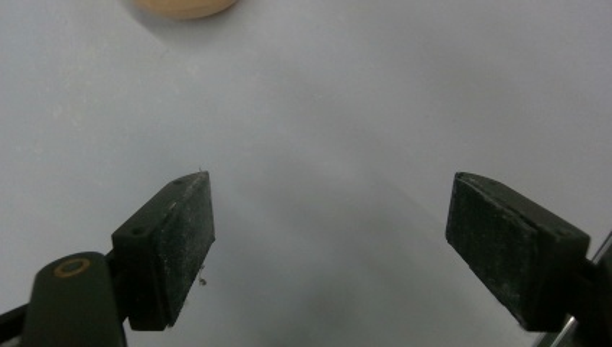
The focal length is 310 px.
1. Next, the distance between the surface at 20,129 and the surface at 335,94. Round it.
Approx. 13 centimeters
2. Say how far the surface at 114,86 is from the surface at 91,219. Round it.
Approx. 5 centimeters
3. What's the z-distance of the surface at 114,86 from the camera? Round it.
Approx. 13 centimeters
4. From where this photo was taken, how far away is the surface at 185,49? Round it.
Approx. 13 centimeters
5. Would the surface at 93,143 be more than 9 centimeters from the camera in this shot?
Yes
